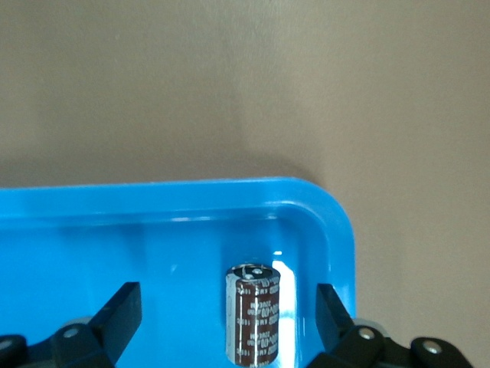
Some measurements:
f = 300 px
How far off is the brown electrolytic capacitor near (253,315) from the hand's fingertips? Round it. Say it as you would aloud.
two centimetres

